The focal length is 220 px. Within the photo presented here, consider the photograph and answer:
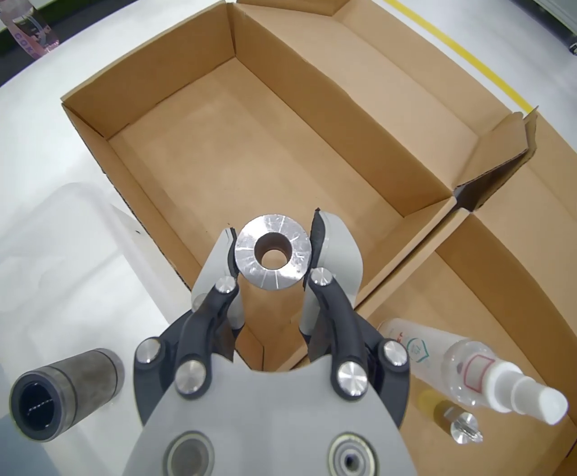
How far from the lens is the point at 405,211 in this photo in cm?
22.6

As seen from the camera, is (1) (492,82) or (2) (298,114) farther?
(1) (492,82)

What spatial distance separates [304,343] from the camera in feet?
0.487

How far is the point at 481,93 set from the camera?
0.917ft

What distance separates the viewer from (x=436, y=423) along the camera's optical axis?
0.188 m

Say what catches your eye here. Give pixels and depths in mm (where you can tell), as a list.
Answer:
- bottle (451, 360): 119 mm
- metal ring (249, 252)
- grey cylinder (67, 392): 139 mm

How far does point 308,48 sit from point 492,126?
0.916ft

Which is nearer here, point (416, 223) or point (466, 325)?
point (416, 223)

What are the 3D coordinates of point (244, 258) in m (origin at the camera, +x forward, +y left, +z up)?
(0.107, 0.018, -0.014)

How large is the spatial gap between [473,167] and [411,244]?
0.362 ft

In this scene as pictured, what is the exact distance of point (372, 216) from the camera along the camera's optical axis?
0.770 ft

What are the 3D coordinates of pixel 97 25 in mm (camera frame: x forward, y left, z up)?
(307, 288, 325)

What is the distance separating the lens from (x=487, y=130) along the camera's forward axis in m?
0.276

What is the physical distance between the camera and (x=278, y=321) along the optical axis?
0.209 m

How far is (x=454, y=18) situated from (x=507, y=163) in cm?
201.5

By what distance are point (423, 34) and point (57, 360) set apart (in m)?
2.007

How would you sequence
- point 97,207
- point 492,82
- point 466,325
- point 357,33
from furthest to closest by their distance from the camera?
point 492,82, point 357,33, point 466,325, point 97,207

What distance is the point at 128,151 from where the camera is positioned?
9.88 inches
